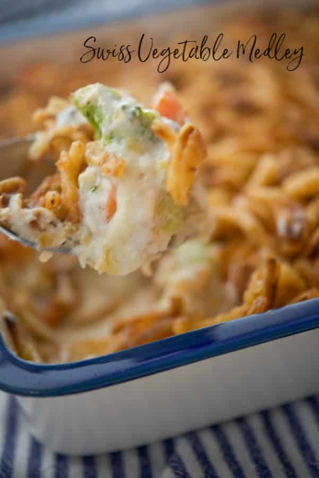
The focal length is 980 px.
Any idea how wide the green vegetable piece seen at (169, 214) is? Use cm. Answer in a sentence.
I'd estimate 1.1 cm.
Where along the depth axis is the carrot slice seen at (169, 106), counting from the camera? Use cm. Tell me briefly.
About 44.3 cm from the camera.
i need the depth for the green vegetable piece seen at (169, 214)
Use cm. Tell me briefly.
Depth: 43.3 cm.
